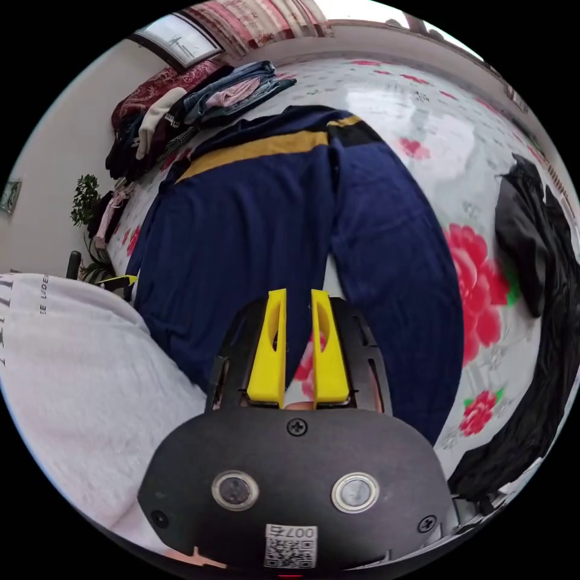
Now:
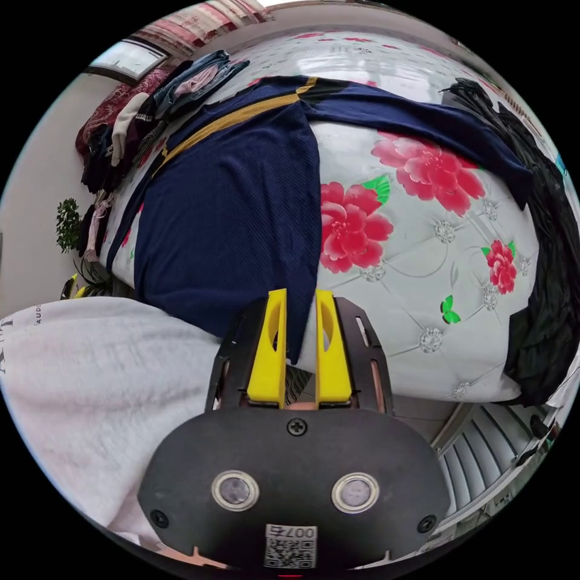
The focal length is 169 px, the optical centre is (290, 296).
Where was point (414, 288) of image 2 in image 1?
hidden
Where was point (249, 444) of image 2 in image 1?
on the gripper
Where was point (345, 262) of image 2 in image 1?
hidden
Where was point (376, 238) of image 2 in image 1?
hidden
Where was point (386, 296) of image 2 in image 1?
hidden
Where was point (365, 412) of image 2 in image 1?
on the gripper
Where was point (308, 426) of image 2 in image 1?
on the gripper
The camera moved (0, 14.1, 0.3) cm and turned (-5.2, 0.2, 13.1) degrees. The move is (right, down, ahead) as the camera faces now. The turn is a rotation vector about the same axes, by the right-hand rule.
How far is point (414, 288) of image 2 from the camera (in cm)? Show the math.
Match in image 1: hidden, so can't triangulate
Estimated depth: about 17.3 cm
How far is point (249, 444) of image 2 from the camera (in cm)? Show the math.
Match in image 1: it moves with the camera, so can't triangulate
Estimated depth: about 3.9 cm
